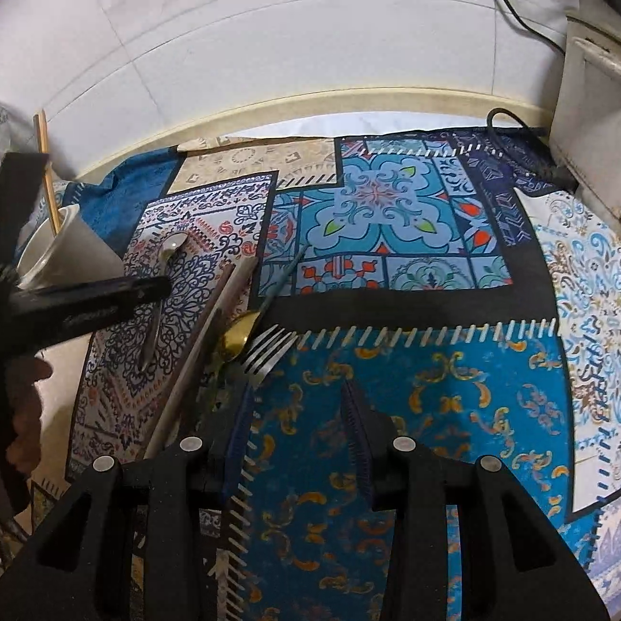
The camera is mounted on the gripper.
At its longest, the silver fork measures roughly 4 centimeters.
From where the picture was taken, the silver fork is about 20 centimeters away.
